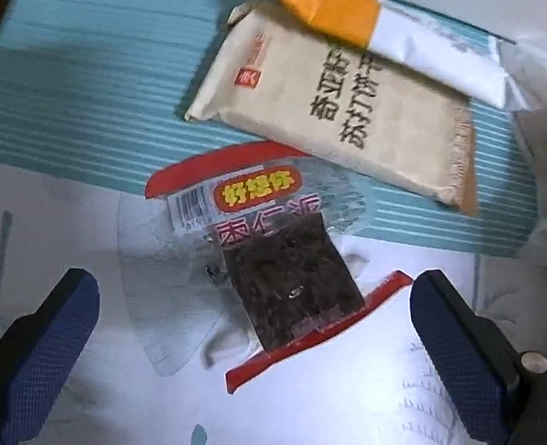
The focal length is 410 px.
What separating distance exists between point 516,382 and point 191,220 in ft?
0.400

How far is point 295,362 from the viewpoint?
154 mm

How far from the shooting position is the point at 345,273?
139mm

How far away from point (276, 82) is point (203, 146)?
3.8cm

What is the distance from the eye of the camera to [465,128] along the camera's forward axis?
0.543ft

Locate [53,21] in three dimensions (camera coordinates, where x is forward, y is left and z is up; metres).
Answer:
(0.156, 0.103, 0.091)

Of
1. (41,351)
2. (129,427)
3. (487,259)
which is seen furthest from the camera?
(487,259)

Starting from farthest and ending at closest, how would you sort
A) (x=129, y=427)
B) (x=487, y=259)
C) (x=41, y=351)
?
(x=487, y=259), (x=129, y=427), (x=41, y=351)

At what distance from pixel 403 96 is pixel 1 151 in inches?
6.82

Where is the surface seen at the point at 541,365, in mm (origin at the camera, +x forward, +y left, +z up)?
(72, -58, -33)

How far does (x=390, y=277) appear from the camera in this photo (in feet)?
0.538

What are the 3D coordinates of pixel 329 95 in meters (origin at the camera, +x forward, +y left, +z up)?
(0.156, -0.022, 0.049)

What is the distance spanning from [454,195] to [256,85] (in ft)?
0.307

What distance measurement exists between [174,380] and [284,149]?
9.9 cm

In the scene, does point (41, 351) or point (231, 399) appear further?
point (231, 399)

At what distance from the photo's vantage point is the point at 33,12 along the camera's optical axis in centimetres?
15.4

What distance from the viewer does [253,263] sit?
0.142 m

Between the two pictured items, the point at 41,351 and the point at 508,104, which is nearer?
the point at 41,351

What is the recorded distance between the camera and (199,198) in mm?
154

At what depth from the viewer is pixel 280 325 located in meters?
0.135

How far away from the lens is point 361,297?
0.447ft

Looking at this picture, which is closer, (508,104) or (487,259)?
(508,104)

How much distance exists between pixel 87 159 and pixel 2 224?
46 millimetres
